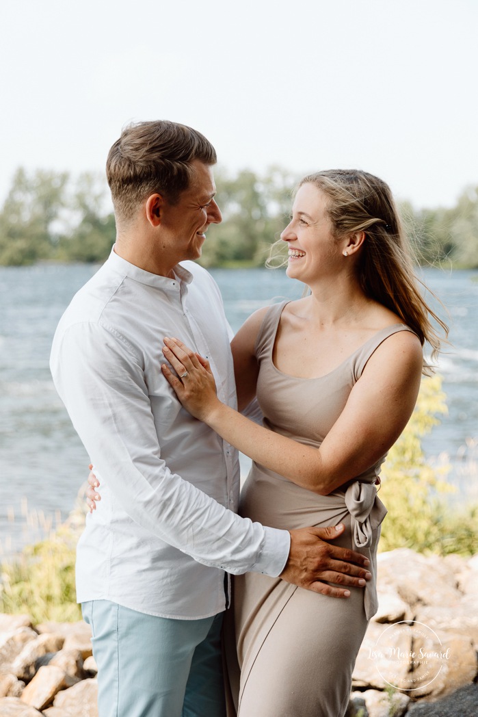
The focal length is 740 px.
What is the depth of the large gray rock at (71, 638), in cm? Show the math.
Edges: (37, 630), (91, 630)
Actual size ≈ 24.4 cm
Apparent size = 91 − 37 = 54 px
Distance = focal length × actual size ÷ apparent size = 740 × 24.4 ÷ 54 = 334.4 cm
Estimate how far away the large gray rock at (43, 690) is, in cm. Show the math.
Edges: (59, 667), (29, 706)
Actual size ≈ 18.7 cm
Apparent size = √((59 − 29)² + (706 − 667)²) = 49 px
Distance = focal length × actual size ÷ apparent size = 740 × 18.7 ÷ 49 = 282.4 cm
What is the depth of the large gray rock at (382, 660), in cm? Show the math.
Edges: (382, 624), (382, 689)
Actual size ≈ 26.6 cm
Apparent size = 689 − 624 = 65 px
Distance = focal length × actual size ÷ apparent size = 740 × 26.6 ÷ 65 = 302.8 cm
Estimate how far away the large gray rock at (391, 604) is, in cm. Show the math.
Edges: (372, 617), (413, 617)
Actual size ≈ 17.7 cm
Apparent size = 413 − 372 = 41 px
Distance = focal length × actual size ÷ apparent size = 740 × 17.7 ÷ 41 = 319.5 cm
